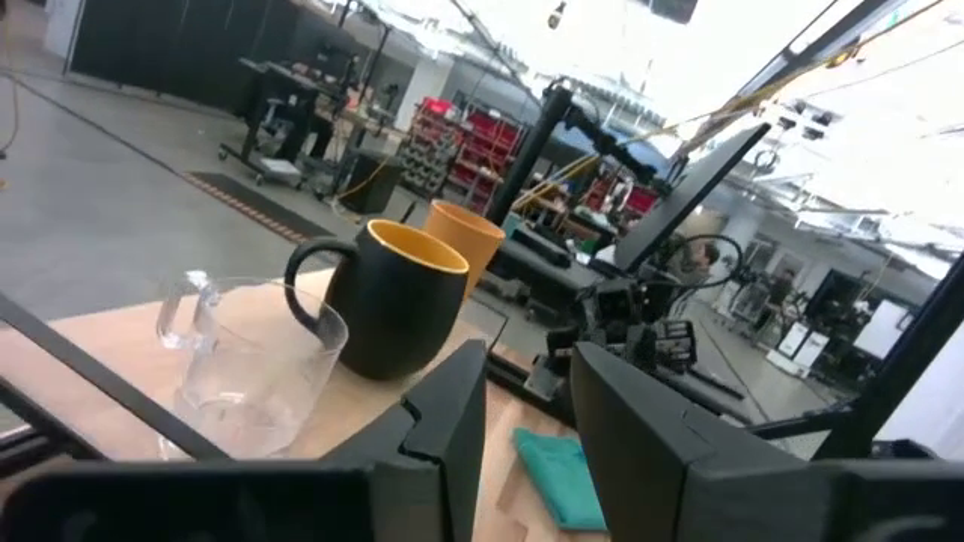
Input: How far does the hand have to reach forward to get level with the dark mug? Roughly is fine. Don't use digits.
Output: twenty-three centimetres
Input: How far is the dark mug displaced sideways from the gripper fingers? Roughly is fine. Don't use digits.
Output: left eight centimetres
